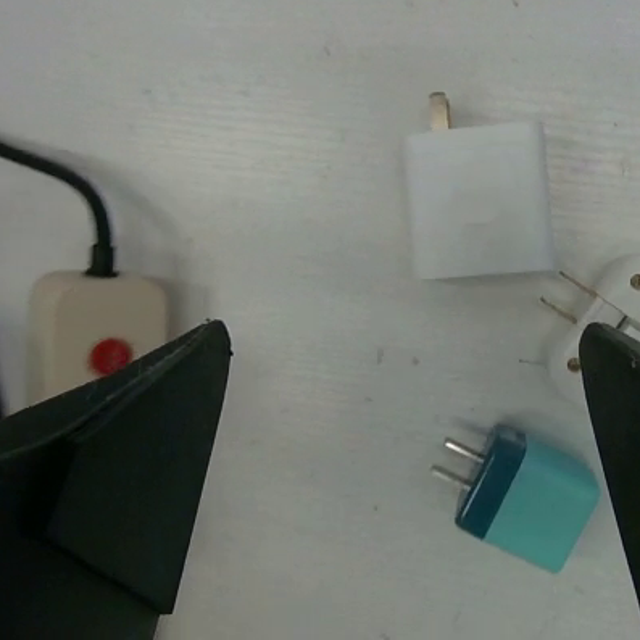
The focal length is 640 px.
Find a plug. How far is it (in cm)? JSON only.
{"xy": [527, 503], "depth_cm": 24.0}
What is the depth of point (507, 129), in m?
0.229
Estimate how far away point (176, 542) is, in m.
0.118
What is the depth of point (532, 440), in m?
0.251
